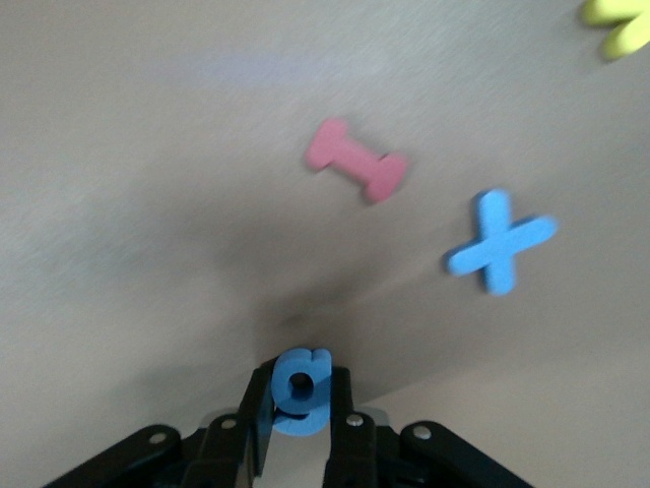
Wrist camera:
### Is the small blue letter at (302, 384) less than 6 cm away from where the picture was taken?
no

### is the spot at (594, 312) further away than 8 cm from cam
yes

### What is the distance between the camera and the spot at (400, 459)?
Looks like 10.6 cm.

### How far does the spot at (373, 255) lie from the point of view of this shot?
Estimated at 14.4 cm.

### camera to the spot at (200, 299) distance pls
Approximately 14.8 cm.

### How much is the distance from the spot at (12, 282) to the small blue letter at (302, 384)?
Approximately 11.6 cm.

### From the camera, how far is the spot at (533, 139)?
About 13.4 cm from the camera.

### Quick one: depth of the spot at (12, 282)?
Its depth is about 14.7 cm.

